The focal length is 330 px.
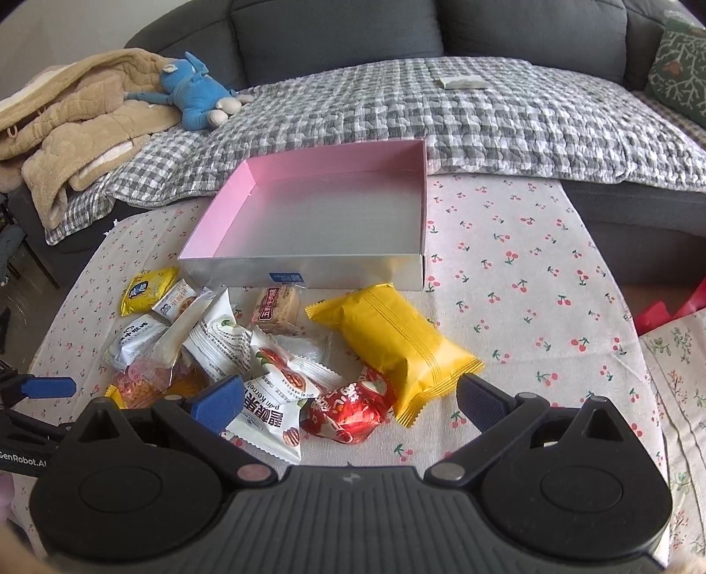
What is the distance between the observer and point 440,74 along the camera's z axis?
52.3 cm

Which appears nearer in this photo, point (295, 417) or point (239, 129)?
point (295, 417)

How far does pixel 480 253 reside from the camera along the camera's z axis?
0.303 metres

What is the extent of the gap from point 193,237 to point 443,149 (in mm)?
323

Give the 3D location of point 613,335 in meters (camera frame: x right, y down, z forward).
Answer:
(0.228, 0.030, 0.215)

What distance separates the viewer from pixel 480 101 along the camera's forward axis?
38.0 centimetres

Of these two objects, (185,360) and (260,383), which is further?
(185,360)

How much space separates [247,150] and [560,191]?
46.2 cm

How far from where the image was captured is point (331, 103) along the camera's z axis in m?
0.494

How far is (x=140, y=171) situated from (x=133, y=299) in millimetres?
365

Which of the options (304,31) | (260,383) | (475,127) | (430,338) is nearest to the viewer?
(260,383)

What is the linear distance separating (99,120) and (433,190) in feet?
2.939

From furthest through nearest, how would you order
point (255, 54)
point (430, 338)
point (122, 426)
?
point (255, 54) → point (430, 338) → point (122, 426)

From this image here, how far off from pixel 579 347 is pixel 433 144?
11.85 inches

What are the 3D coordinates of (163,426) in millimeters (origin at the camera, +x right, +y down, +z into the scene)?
(-51, 34, 74)

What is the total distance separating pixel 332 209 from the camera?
14.90 inches

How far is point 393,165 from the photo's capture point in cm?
39.5

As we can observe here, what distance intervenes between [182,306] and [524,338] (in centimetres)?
32.7

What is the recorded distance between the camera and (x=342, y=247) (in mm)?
336

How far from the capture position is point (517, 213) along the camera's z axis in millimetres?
328

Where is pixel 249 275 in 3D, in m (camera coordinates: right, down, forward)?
(-0.098, -0.025, 0.310)

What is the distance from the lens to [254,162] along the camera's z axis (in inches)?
16.60
